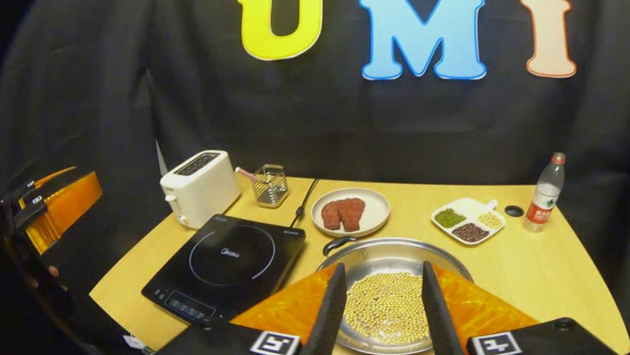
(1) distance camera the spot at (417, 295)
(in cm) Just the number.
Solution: 41.7
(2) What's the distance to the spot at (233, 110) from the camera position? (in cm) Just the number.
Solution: 88.4
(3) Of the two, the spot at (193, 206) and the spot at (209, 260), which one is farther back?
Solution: spot at (193, 206)
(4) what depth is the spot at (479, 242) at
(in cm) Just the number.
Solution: 47.8
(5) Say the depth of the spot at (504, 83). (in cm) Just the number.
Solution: 53.8
